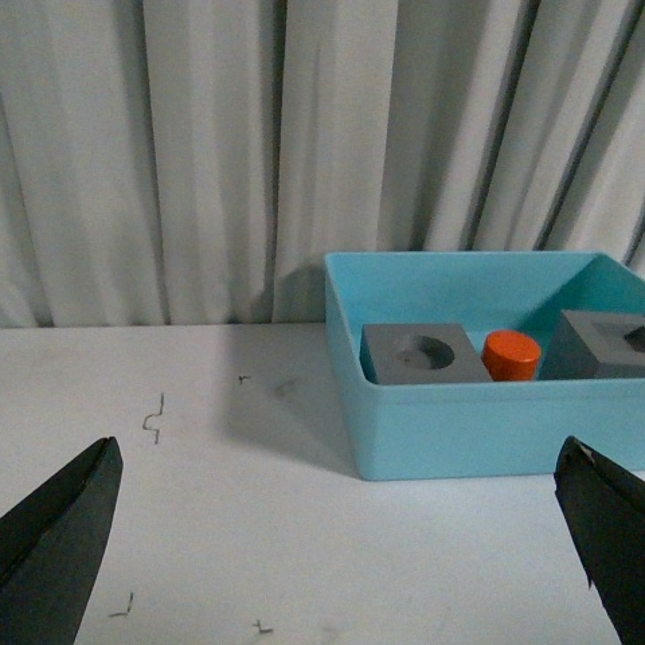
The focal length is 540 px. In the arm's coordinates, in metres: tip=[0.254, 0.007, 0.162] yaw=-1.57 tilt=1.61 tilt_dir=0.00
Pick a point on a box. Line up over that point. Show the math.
Box: pixel (445, 429)
Where the gripper would land: below the image
Offset right in the image ~ 0.122 m
Offset up in the image ~ 0.236 m
Image right, in the arm's axes = (cos(yaw), sin(yaw)) = (cos(-1.57), sin(-1.57)) = (0.001, -1.000)
Image up, in the arm's axes = (-sin(yaw), cos(yaw)) = (1.000, 0.001)
Move = offset right * image right + offset up * image up = 0.122 * (0.001, -1.000) + 0.236 * (1.000, 0.001) = (0.236, -0.122) m
Goal = tip + move = (0.254, 0.007) + (0.236, -0.122) = (0.490, -0.115) m
Length of the move = sqrt(0.236**2 + (-0.122)**2) = 0.266 m
Lined up to begin with (within 0.02 m)? 0.266 >= 0.02, so no
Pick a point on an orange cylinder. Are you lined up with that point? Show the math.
Orange cylinder: pixel (511, 352)
Where the gripper would land: below the image
Offset right in the image ~ 0.196 m
Offset up in the image ~ 0.313 m
Image right, in the arm's axes = (cos(yaw), sin(yaw)) = (cos(-1.57), sin(-1.57)) = (0.001, -1.000)
Image up, in the arm's axes = (-sin(yaw), cos(yaw)) = (1.000, 0.001)
Move = offset right * image right + offset up * image up = 0.196 * (0.001, -1.000) + 0.313 * (1.000, 0.001) = (0.313, -0.196) m
Goal = tip + move = (0.254, 0.007) + (0.313, -0.196) = (0.567, -0.189) m
Length of the move = sqrt(0.313**2 + (-0.196)**2) = 0.369 m
Lined up (within 0.02 m)? 0.369 >= 0.02, so no
